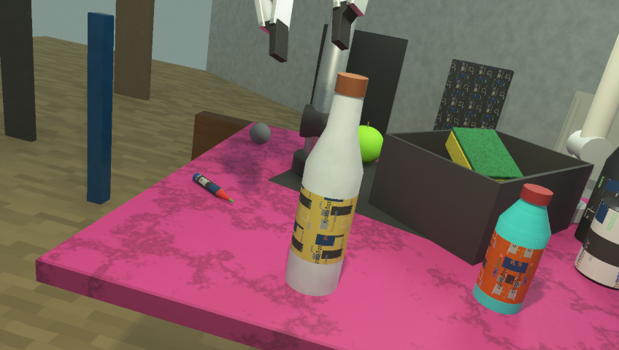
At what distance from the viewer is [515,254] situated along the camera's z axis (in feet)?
1.635

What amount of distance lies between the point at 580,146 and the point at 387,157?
35.2 centimetres

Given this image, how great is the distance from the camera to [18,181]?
2151 mm

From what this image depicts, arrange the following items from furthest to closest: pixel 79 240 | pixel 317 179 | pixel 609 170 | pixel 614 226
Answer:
pixel 609 170 → pixel 614 226 → pixel 79 240 → pixel 317 179

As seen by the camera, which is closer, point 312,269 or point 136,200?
point 312,269

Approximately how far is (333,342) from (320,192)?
14.1cm

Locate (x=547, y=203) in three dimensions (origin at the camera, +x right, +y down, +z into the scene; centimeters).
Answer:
(25.3, 3.0, 49.0)

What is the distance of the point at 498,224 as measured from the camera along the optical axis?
20.28 inches

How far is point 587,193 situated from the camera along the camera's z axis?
1.950 meters

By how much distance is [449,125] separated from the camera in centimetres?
233.6

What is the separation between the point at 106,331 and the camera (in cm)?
137.3

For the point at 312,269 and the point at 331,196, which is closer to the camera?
the point at 331,196

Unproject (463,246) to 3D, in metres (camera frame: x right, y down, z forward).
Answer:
(0.208, 0.096, 0.624)

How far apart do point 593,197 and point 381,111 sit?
6.582ft

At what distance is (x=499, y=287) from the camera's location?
0.515m

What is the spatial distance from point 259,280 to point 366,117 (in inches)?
91.15

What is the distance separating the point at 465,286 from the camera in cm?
56.5
